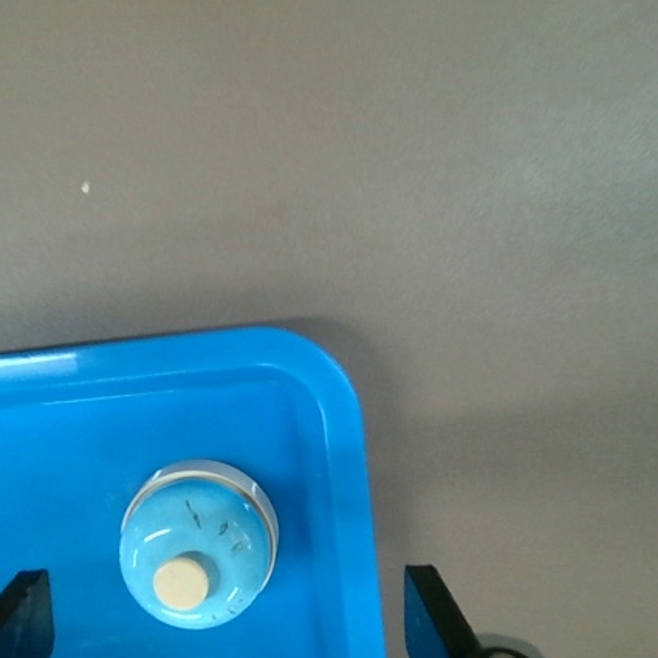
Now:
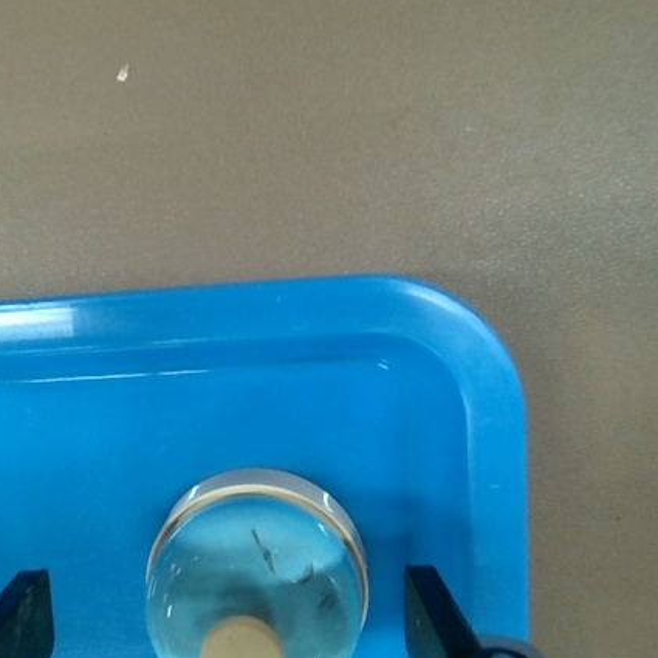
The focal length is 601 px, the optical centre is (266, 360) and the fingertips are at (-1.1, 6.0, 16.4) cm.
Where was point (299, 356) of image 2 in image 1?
[218, 381]
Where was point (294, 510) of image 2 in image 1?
[216, 486]
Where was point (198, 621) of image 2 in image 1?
[152, 562]
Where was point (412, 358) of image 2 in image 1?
[291, 381]
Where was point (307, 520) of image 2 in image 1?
[224, 493]
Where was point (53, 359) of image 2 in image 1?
[44, 391]
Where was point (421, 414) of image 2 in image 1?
[303, 417]
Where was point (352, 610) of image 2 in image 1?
[259, 552]
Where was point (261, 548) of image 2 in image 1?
[192, 513]
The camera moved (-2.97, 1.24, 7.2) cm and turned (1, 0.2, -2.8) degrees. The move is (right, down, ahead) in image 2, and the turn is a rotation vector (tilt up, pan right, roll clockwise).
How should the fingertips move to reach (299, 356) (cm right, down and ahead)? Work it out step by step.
Match in image 1: (218, 381)
Lens distortion: small
Corrected for the turn = (218, 381) rotated by (-1, -0.2, 2.8) degrees = (215, 389)
Parallax in x = 215 - 299 = -84 px
Pixels from centre = 215 - 266 = -51 px
Depth = (focal length * move right - pixels from centre * move ahead) / parallax = (601 * (-2.97) - (-51) * 7.2) / (-84) = (-1784.97 - (-367.2)) / (-84) = -1417.77 / (-84) = 16.9 cm
Right of the camera = (x - centre x) * depth / focal length = (299 - 266) * 16.9 / 601 = 0.9 cm
Down from the camera = (y - centre y) * depth / focal length = (356 - 360) * 16.9 / 601 = -0.1 cm
From the fingertips = (right, down, depth) - fingertips = (0.9, -0.1, 16.9) - (-1.1, 6.0, 16.4) = (2.0, -6.1, 0.5) cm
If I closed now, would that point be between the fingertips? no
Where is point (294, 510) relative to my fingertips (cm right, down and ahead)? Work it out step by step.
Match in image 1: (216, 486)
Lens distortion: small
Corrected for the turn = (216, 486) rotated by (-1, -0.2, 2.8) degrees = (207, 494)
Parallax in x = 207 - 294 = -87 px
Pixels from centre = 207 - 266 = -59 px
Depth = (focal length * move right - pixels from centre * move ahead) / parallax = (601 * (-2.97) - (-59) * 7.2) / (-87) = (-1784.97 - (-424.8)) / (-87) = -1360.17 / (-87) = 15.6 cm
Right of the camera = (x - centre x) * depth / focal length = (294 - 266) * 15.6 / 601 = 0.7 cm
Down from the camera = (y - centre y) * depth / focal length = (510 - 360) * 15.6 / 601 = 3.9 cm
From the fingertips = (right, down, depth) - fingertips = (0.7, 3.9, 15.6) - (-1.1, 6.0, 16.4) = (1.8, -2.1, -0.8) cm
If I closed now, would that point be between the fingertips? no
